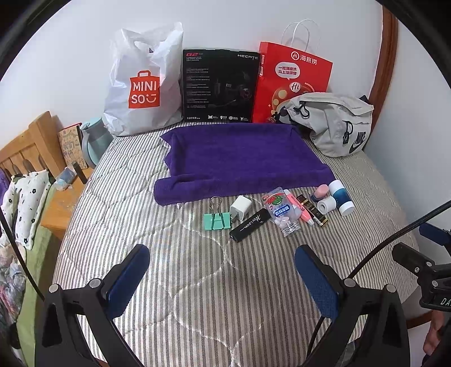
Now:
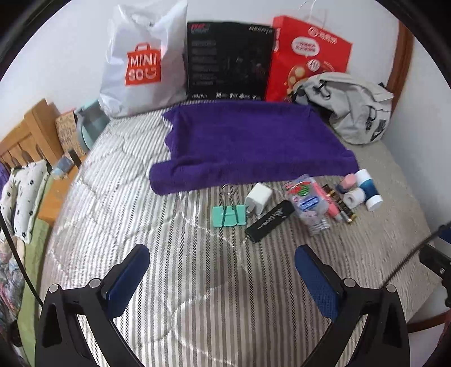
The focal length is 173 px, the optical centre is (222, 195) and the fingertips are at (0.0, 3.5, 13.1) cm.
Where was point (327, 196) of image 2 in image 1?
[301, 204]
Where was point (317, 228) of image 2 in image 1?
[289, 230]
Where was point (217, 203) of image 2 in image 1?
[207, 211]
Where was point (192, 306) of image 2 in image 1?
[188, 292]
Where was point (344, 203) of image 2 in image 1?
[317, 209]
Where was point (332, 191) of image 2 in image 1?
[306, 200]
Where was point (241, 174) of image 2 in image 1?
[229, 188]
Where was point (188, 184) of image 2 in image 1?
[185, 197]
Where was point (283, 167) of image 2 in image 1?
[264, 181]
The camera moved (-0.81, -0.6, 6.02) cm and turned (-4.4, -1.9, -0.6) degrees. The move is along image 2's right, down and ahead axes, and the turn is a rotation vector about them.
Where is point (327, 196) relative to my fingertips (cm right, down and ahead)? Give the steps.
Same point in image 1: (301, 204)
Lens distortion: too large to triangulate
Depth: about 23.8 cm
Right of the camera: about 16.5 cm
Down from the camera: about 0.1 cm
From the fingertips = (right, down, depth) - fingertips = (16.5, 0.1, 23.8) - (0.0, 3.5, 13.1) = (16.5, -3.4, 10.7) cm
Between the fingers? no
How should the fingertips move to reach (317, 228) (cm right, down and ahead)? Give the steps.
Same point in image 1: (289, 230)
Lens distortion: too large to triangulate
Depth: about 19.4 cm
Right of the camera: about 12.0 cm
Down from the camera: about 4.1 cm
From the fingertips = (right, down, depth) - fingertips = (12.0, 4.1, 19.4) - (0.0, 3.5, 13.1) = (12.0, 0.6, 6.3) cm
Between the fingers? no
